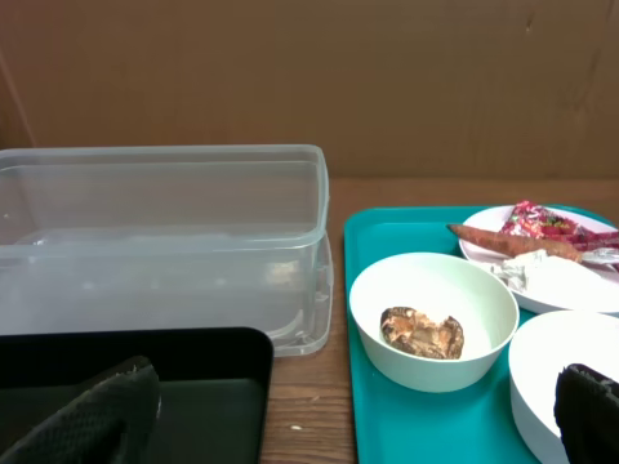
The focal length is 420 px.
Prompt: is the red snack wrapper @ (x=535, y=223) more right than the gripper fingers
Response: yep

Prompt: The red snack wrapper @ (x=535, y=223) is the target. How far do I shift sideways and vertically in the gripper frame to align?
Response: right 18.7 centimetres and down 11.3 centimetres

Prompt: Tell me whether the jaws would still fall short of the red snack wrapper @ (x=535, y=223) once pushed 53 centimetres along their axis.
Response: nope

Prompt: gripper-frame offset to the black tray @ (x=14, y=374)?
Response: left 23.3 centimetres, down 13.8 centimetres and forward 13.9 centimetres

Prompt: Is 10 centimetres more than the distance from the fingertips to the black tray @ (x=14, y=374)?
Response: nope

